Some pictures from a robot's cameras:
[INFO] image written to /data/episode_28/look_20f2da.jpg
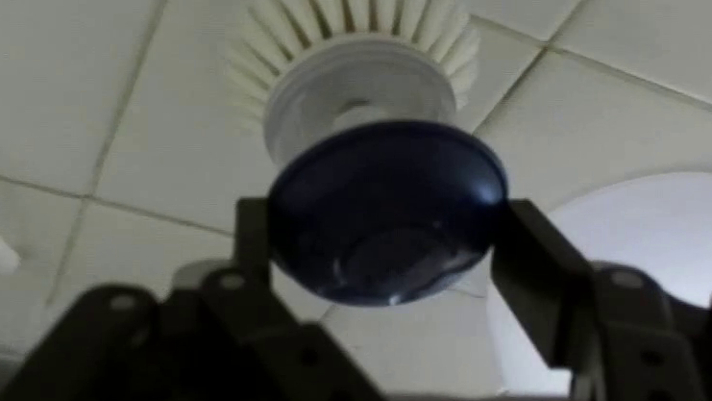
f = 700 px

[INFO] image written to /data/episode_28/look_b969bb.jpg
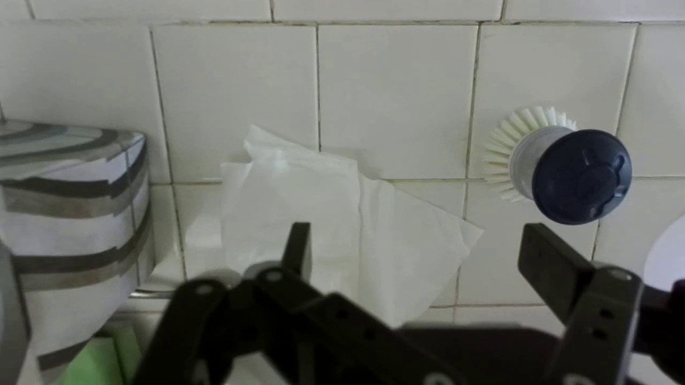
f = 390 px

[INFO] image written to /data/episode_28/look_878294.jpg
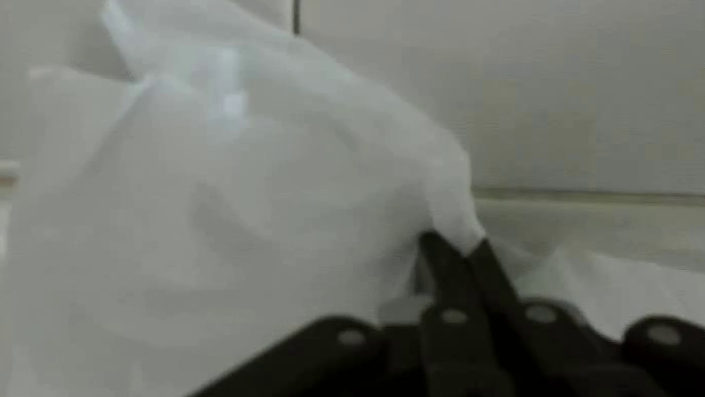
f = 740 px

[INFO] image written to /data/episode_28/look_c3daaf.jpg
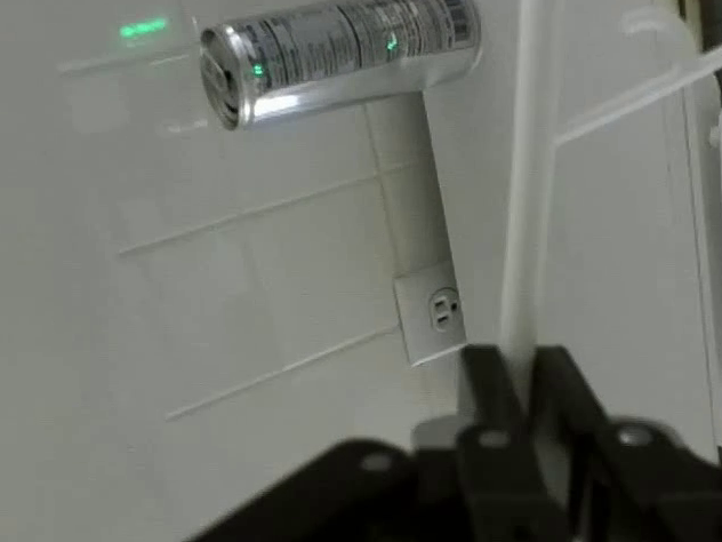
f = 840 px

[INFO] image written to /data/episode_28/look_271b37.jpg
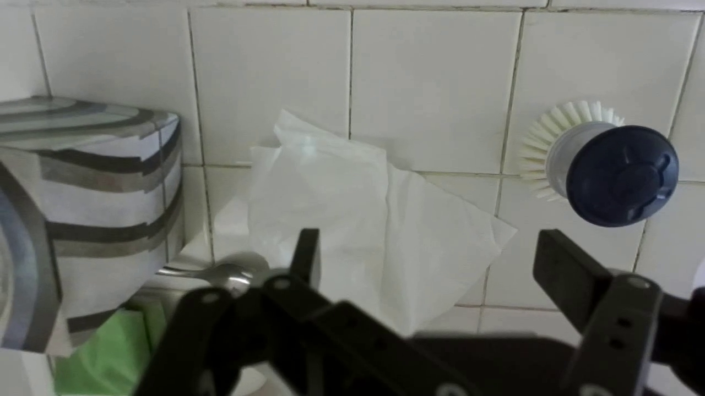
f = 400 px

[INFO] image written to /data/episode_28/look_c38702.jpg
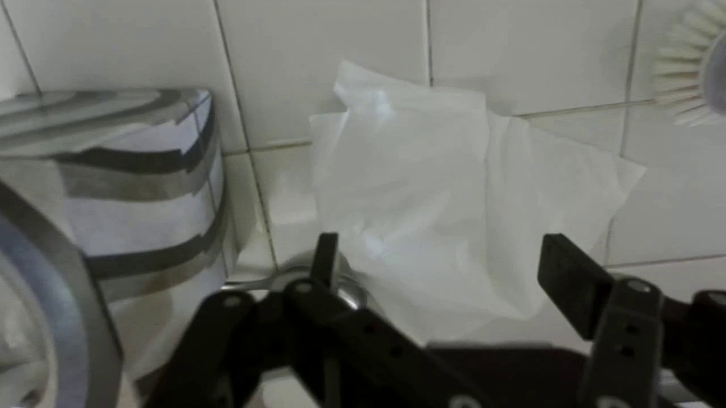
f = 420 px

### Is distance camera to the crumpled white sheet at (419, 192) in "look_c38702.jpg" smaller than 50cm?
yes

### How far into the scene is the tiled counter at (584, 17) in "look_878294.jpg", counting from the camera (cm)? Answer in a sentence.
From the lens, the tiled counter at (584, 17) in "look_878294.jpg" is about 15.5cm away.

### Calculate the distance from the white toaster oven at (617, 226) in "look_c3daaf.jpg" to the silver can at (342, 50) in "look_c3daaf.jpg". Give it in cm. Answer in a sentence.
The distance separating the white toaster oven at (617, 226) in "look_c3daaf.jpg" and the silver can at (342, 50) in "look_c3daaf.jpg" is roughly 17.6cm.

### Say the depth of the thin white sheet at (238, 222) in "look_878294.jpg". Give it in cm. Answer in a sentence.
The distance between the lens and the thin white sheet at (238, 222) in "look_878294.jpg" is 16.2cm.

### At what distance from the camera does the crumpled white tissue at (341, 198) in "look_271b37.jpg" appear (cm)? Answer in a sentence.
The camera sees the crumpled white tissue at (341, 198) in "look_271b37.jpg" at a depth of 30.9cm.

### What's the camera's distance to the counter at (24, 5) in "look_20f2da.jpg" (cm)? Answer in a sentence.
The counter at (24, 5) in "look_20f2da.jpg" has a depth from the camera of 18.1cm.

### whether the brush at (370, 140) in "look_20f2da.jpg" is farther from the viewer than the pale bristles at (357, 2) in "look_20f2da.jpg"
no

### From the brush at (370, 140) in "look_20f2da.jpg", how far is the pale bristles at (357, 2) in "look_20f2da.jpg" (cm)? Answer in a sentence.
The brush at (370, 140) in "look_20f2da.jpg" and the pale bristles at (357, 2) in "look_20f2da.jpg" sit about 5.6cm from each other.

